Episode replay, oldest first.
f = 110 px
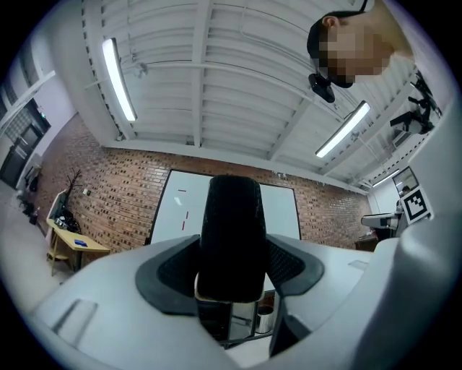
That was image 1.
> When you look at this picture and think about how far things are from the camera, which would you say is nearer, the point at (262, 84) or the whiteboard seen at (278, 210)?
the whiteboard seen at (278, 210)
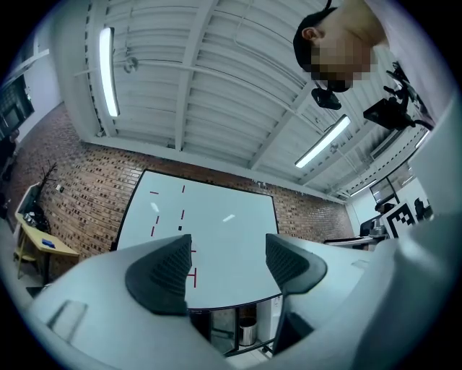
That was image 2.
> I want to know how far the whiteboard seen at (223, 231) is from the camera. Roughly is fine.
about 0.7 meters
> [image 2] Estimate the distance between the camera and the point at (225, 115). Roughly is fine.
about 1.5 meters
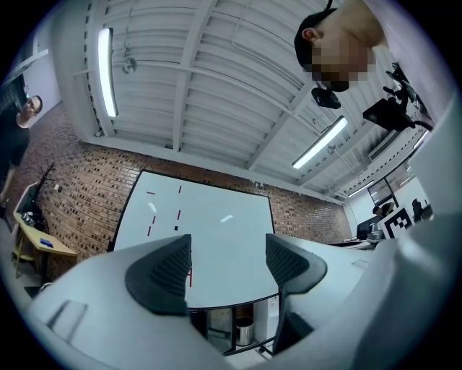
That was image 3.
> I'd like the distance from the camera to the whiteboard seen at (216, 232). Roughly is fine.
about 0.7 meters
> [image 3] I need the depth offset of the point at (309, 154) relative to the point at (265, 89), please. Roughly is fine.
about 0.4 meters
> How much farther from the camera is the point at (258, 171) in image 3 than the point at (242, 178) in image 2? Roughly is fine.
0.5 meters
